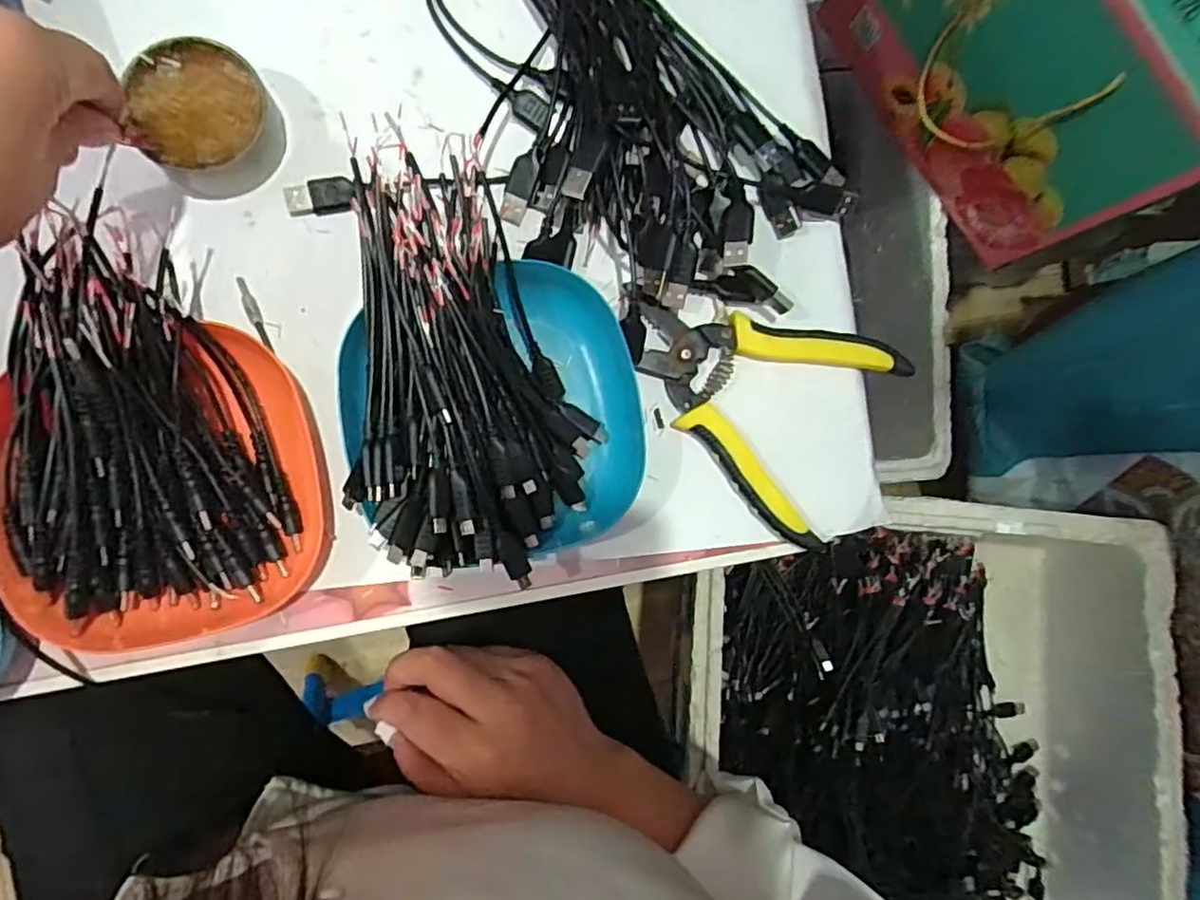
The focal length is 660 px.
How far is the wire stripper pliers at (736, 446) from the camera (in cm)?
35.4
